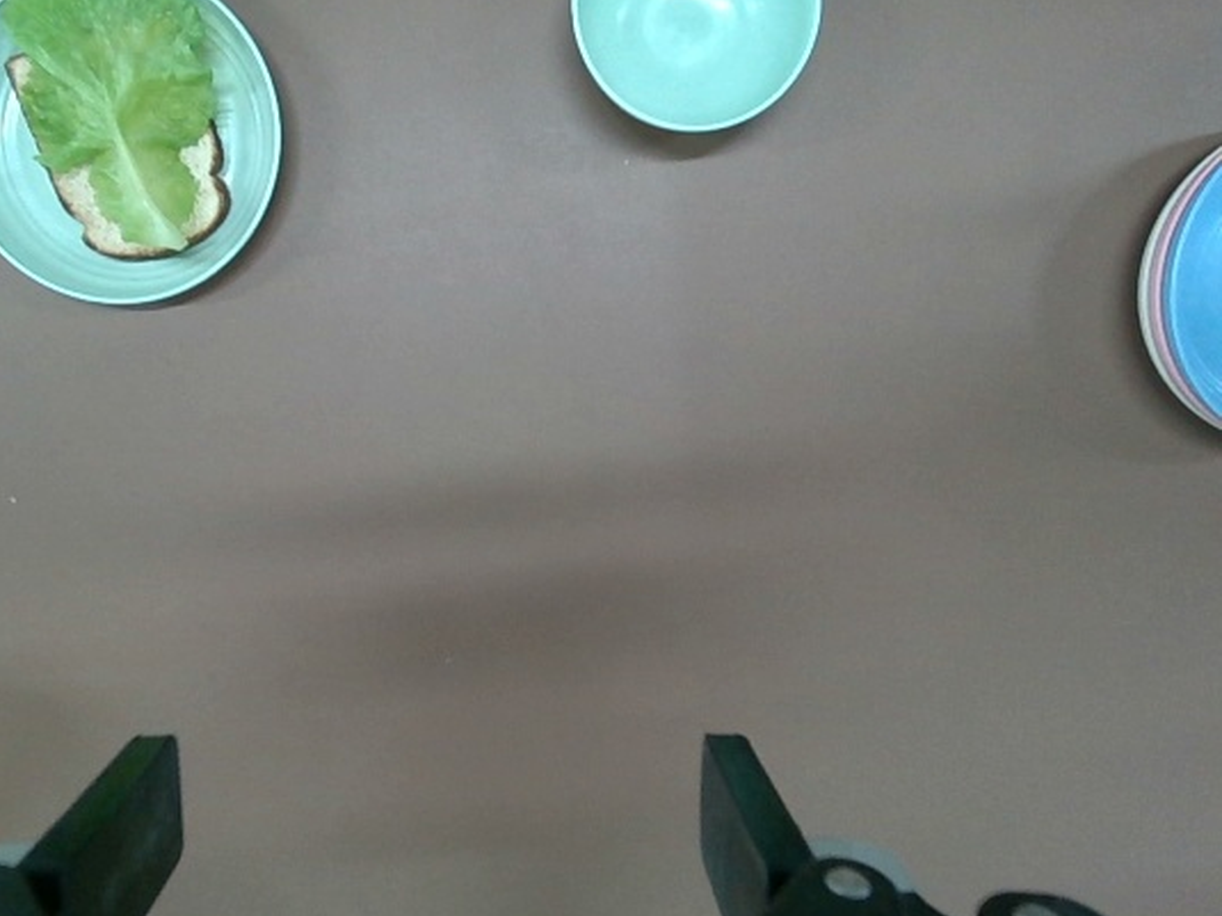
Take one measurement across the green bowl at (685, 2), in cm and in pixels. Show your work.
True size ≈ 13.5 cm
Edges: (572, 2), (821, 2)
Size in the image = 821 - 572 = 249 px
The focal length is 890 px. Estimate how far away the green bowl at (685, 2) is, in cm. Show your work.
Depth = focal length × true size / size in the image = 890 × 13.5 / 249 = 48.3 cm
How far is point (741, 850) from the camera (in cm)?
12.2
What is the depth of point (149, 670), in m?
0.584
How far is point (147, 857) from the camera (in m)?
0.136
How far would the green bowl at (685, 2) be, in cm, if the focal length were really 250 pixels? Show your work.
Depth = focal length × true size / size in the image = 250 × 13.5 / 249 = 13.6 cm
